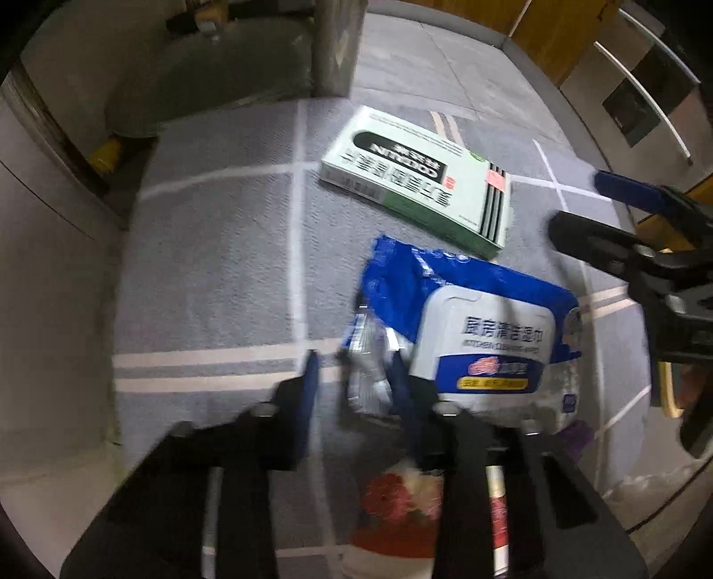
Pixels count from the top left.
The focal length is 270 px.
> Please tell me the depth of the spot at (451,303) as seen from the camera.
Somewhere near 12.6 cm.
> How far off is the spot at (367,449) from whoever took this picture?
13.0 cm from the camera.
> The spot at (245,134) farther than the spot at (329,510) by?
Just about 5.3 cm.
